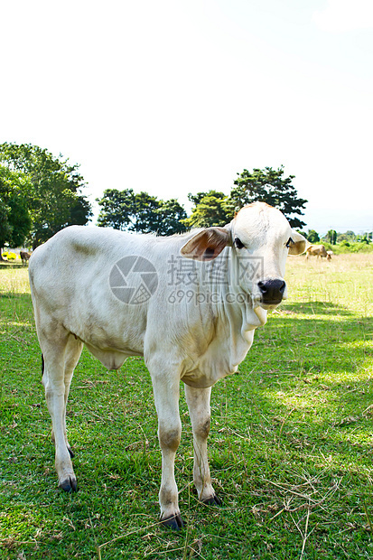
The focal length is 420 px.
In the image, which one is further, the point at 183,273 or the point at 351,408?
the point at 351,408

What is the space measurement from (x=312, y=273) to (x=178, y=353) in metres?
15.2

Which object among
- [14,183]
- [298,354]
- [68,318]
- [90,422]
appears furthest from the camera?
[14,183]

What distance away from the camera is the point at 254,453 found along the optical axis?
10.7 feet

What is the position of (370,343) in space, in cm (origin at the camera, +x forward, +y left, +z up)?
(612, -272, -94)

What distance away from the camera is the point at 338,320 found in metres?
7.80

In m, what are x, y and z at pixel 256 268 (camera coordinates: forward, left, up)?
(2.25, -0.38, 0.06)

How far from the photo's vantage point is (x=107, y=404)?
4184 millimetres

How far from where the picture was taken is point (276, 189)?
113ft

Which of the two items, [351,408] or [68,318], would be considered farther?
[351,408]

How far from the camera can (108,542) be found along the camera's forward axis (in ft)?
7.63

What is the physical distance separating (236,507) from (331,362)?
10.0 ft

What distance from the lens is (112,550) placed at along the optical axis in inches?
90.6

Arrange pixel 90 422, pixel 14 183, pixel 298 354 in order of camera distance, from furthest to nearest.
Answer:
pixel 14 183 > pixel 298 354 > pixel 90 422

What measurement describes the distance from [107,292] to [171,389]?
832 mm

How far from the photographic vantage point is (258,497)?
277cm

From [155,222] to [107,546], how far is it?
56.8 m

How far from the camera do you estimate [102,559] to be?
2229 mm

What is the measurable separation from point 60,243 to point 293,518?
248 centimetres

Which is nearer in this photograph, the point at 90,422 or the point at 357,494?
the point at 357,494

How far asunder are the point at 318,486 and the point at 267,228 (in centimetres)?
186

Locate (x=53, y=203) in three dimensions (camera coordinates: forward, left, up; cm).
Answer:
(3825, 1223, 703)

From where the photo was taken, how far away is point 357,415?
3.83 m
